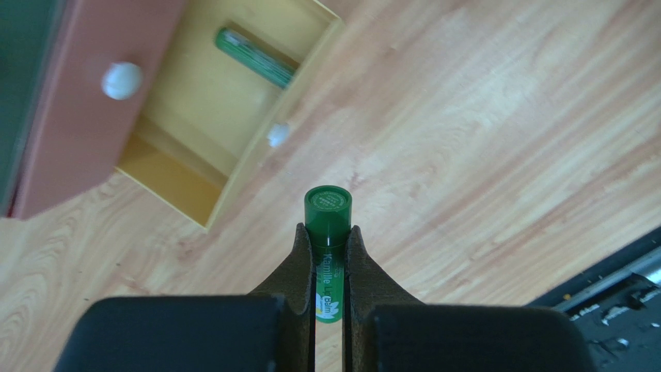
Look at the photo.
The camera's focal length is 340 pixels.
Looking at this photo, is the closed red drawer near [70, 115] or the knob near [278, 135] farther from where the picture was taken? Answer: The knob
If I'm looking through this camera, how far away is the spot at pixel [560, 38], in cm? Answer: 24.0 cm
Estimate the distance from the camera to the yellow drawer near [205, 101]. In cm, please. Answer: 28.9 cm
Judging by depth only, is the spot at pixel [240, 19] nearer to the viewer than the held green tube near [328, 213]? Reply YES or NO. Answer: NO
is the spot at pixel [636, 214] further away than 20 cm from cam
Reply YES or NO. Answer: YES
Estimate the camera's range to the spot at pixel [12, 215]. In cm, please. Answer: 17.9 cm
Figure out whether the spot at pixel [251, 276] or the spot at pixel [452, 145] is nearer the camera. Answer: The spot at pixel [452, 145]
